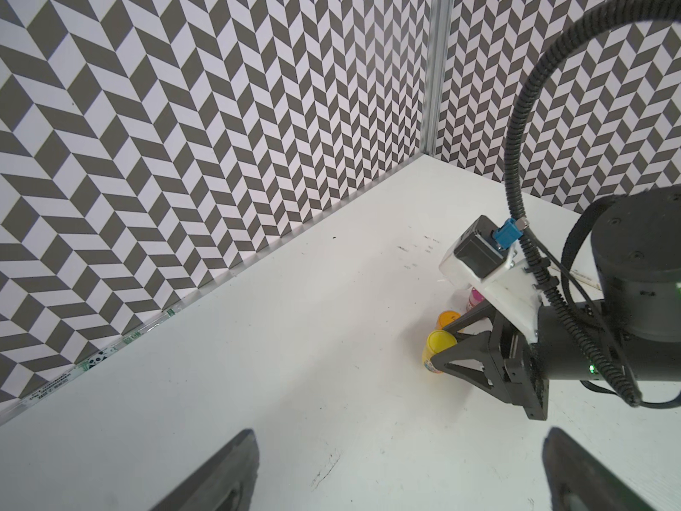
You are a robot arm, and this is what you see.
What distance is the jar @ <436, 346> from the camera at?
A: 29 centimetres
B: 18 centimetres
A
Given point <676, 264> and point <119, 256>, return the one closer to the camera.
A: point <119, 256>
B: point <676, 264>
B
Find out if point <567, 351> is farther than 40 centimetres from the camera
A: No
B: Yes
A
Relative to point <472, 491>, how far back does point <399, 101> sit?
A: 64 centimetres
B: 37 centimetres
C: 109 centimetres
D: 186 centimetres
B
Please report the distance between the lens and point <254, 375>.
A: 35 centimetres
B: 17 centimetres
A
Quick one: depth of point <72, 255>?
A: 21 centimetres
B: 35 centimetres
B
